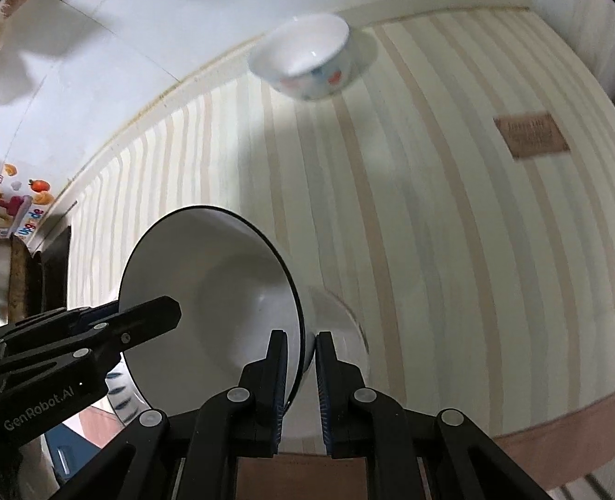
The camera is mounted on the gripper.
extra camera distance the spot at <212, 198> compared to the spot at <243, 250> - 15.2cm
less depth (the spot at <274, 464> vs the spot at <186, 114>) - The spot at <274, 464>
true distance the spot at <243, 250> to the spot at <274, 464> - 22.3cm
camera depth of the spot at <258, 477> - 22.9cm
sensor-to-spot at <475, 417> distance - 17.4cm
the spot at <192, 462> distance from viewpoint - 4.6cm
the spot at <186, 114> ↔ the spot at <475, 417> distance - 50.9cm
